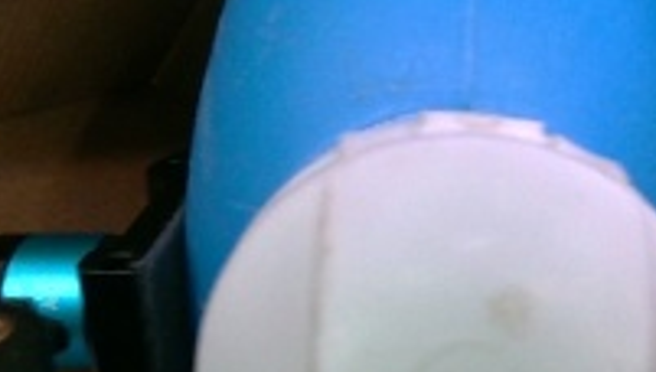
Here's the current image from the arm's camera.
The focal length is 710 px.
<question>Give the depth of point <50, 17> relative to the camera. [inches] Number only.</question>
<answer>5.4</answer>
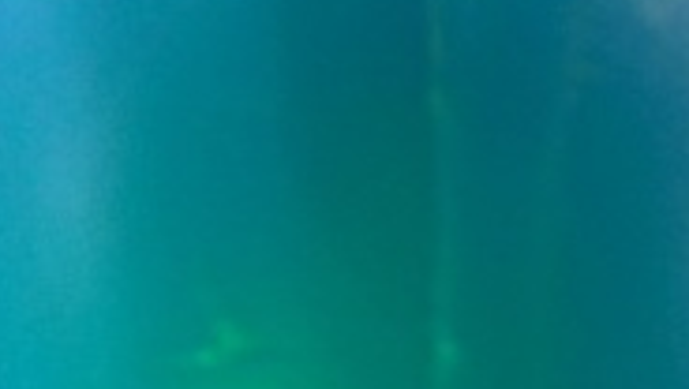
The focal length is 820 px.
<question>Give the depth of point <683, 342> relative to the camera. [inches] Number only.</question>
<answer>2.0</answer>
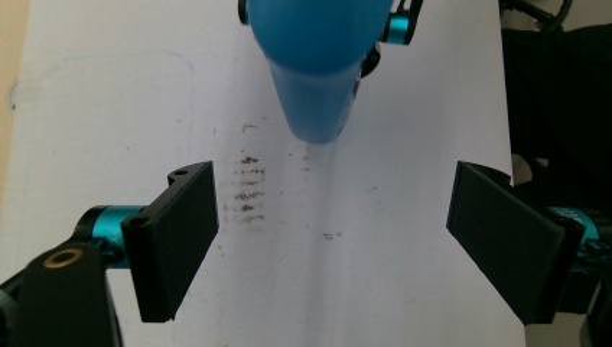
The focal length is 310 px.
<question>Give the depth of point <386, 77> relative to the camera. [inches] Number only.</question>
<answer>11.7</answer>
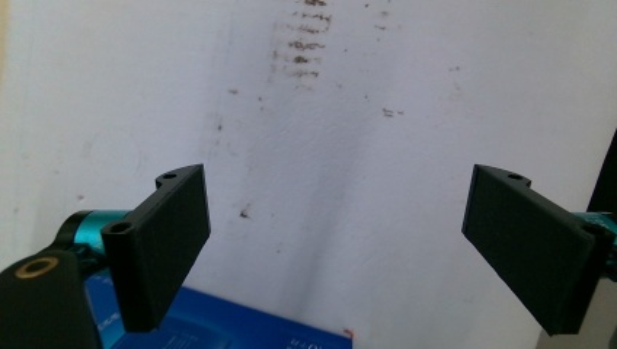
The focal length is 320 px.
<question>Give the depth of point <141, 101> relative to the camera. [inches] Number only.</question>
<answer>10.6</answer>
